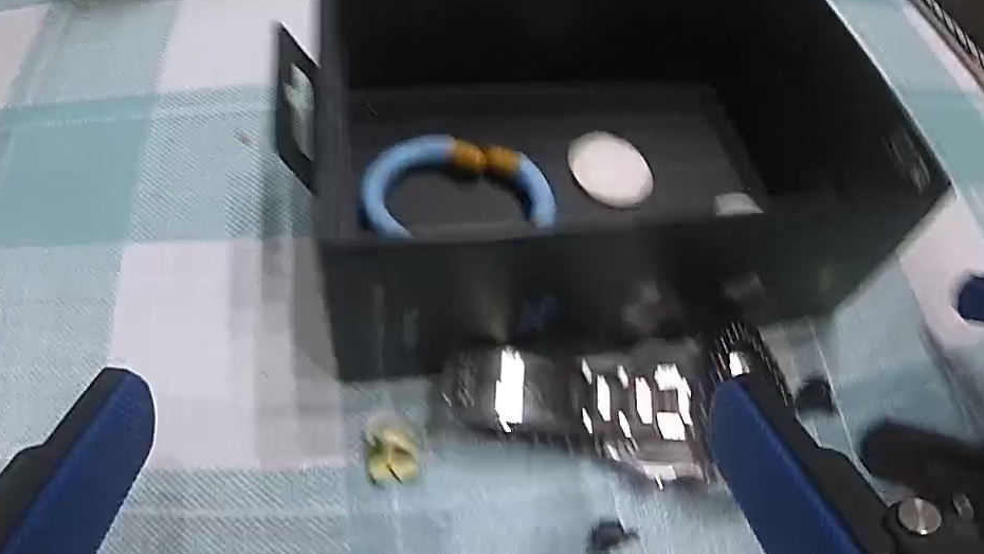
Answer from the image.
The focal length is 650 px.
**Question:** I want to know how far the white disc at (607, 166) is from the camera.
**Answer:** 22.6 cm

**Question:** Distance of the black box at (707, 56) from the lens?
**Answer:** 24.7 cm

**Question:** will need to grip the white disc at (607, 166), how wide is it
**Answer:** 3.3 cm

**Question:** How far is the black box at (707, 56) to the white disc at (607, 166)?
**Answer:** 7.3 cm

